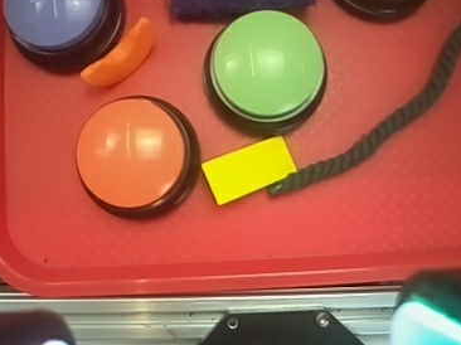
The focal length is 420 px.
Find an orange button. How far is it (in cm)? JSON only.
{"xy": [132, 147], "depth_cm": 27.1}
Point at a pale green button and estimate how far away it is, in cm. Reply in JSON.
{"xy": [267, 66], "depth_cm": 27.8}
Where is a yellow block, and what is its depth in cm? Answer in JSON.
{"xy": [248, 170], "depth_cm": 29.2}
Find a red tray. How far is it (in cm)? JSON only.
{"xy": [426, 209], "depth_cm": 30.6}
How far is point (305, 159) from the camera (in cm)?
30.6
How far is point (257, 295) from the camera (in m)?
0.296
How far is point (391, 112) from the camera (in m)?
0.310
